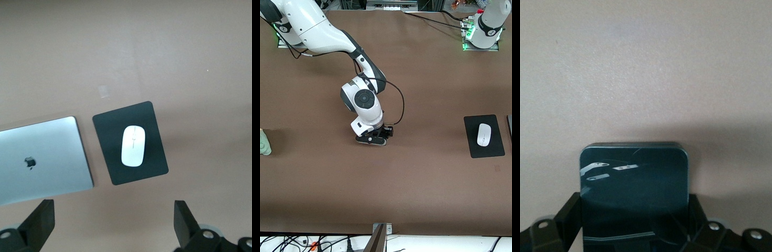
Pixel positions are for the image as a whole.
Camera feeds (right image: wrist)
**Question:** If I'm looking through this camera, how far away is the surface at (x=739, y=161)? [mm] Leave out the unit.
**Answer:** 144

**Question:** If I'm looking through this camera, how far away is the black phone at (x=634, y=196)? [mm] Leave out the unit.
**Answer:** 138

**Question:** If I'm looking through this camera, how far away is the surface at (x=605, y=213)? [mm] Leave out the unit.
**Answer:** 140

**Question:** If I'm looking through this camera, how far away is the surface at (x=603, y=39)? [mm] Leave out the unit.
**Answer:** 154

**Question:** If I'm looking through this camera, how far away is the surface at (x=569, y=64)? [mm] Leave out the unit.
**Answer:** 159

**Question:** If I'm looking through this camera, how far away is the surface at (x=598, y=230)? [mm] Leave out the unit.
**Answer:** 141

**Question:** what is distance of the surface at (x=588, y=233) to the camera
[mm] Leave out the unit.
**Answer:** 142

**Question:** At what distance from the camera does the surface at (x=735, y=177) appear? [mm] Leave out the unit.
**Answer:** 145

